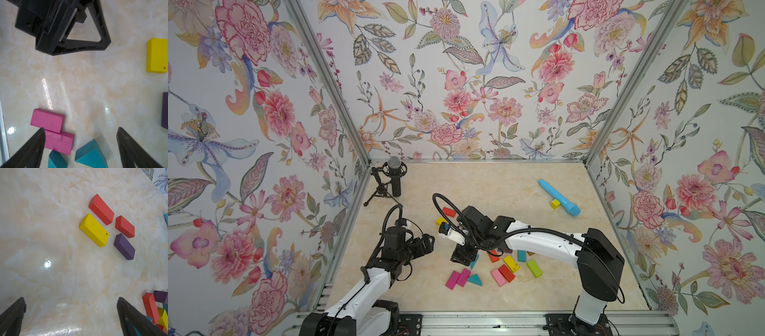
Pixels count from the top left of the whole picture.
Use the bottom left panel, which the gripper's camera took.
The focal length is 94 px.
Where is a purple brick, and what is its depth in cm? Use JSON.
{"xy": [124, 246], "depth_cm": 21.4}
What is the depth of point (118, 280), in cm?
20.6
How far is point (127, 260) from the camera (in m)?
0.23
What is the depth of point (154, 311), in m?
0.23
